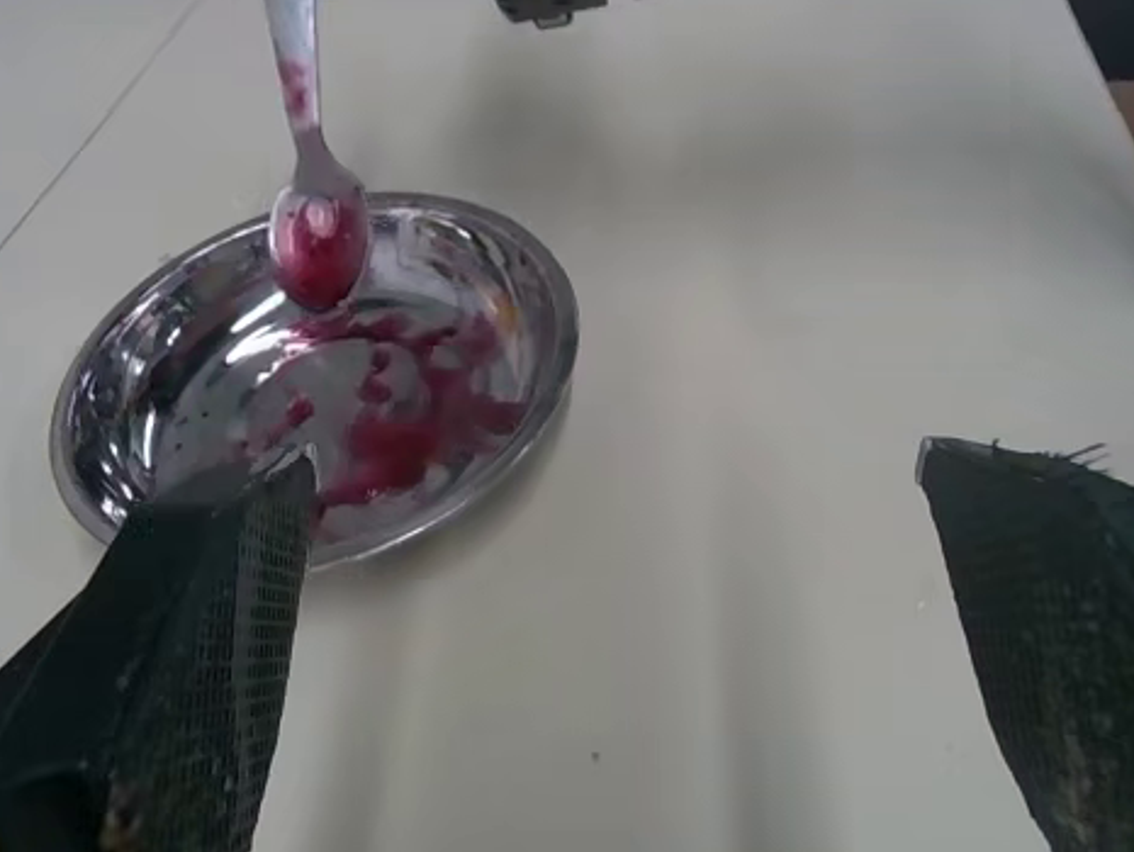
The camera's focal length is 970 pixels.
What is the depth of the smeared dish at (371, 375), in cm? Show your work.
True size: about 13.8 cm
Edges: (49, 439), (576, 336)
Size in the image = sqrt((576 - 49)^2 + (439 - 336)^2) = 537 px
Distance from the camera = focal length * true size / size in the image = 970 * 13.8 / 537 = 24.9 cm
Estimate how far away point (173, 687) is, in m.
0.07
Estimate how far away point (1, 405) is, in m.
0.29
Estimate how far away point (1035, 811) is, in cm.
8.1
